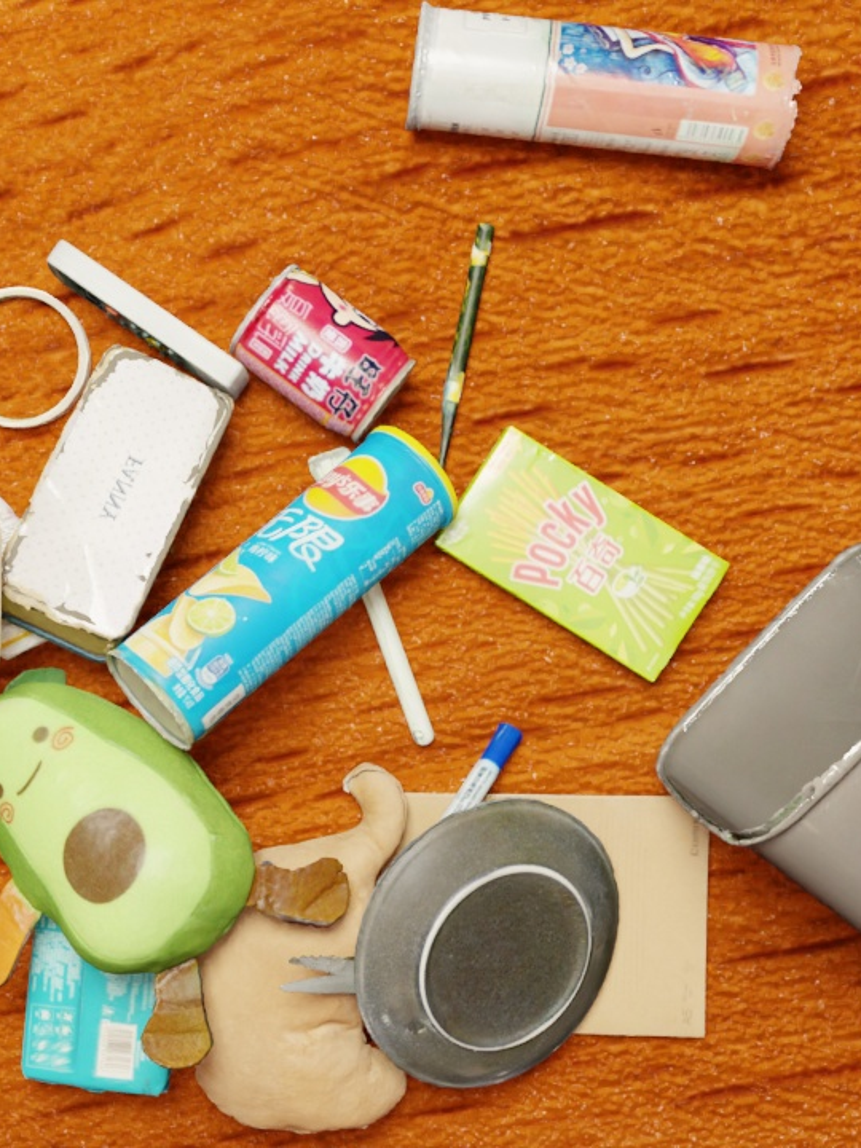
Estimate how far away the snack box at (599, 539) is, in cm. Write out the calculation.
Edges: (470, 483), (692, 625)
Real size parallel to the image plane ~ 15.9 cm
Apparent size = sqrt((692 - 470)**2 + (625 - 483)**2) = 264 px
Focal length ~ 1460 px
Depth = focal length * real size / apparent size = 1460 * 15.9 / 264 = 87.9 cm
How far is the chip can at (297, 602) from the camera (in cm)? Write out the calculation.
Edges: (140, 711), (437, 465)
Real size parallel to the image plane ~ 21.7 cm
Apparent size = sqrt((437 - 140)**2 + (711 - 465)**2) = 386 px
Depth = focal length * real size / apparent size = 1460 * 21.7 / 386 = 82.1 cm
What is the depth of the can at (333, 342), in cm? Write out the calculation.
Edges: (254, 303), (388, 401)
Real size parallel to the image plane ~ 9.8 cm
Apparent size = sqrt((388 - 254)**2 + (401 - 303)**2) = 166 px
Depth = focal length * real size / apparent size = 1460 * 9.8 / 166 = 86.2 cm
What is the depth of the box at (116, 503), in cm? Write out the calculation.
Edges: (171, 365), (43, 636)
Real size parallel to the image plane ~ 17.3 cm
Apparent size = sqrt((171 - 43)**2 + (636 - 365)**2) = 300 px
Depth = focal length * real size / apparent size = 1460 * 17.3 / 300 = 84.2 cm
